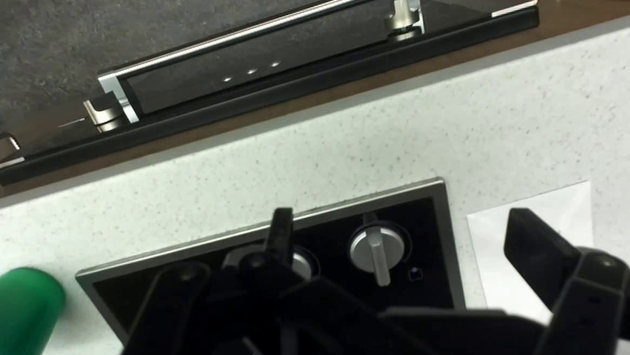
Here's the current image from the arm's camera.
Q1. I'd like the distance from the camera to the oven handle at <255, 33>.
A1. Roughly 52.5 cm

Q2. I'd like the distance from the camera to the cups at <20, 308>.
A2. Roughly 29.7 cm

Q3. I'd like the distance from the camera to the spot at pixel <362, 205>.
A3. Roughly 29.6 cm

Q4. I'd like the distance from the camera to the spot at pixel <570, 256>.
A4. Roughly 12.2 cm

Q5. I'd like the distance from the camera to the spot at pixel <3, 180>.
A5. Roughly 44.6 cm

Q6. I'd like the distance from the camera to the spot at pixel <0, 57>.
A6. Roughly 114.2 cm

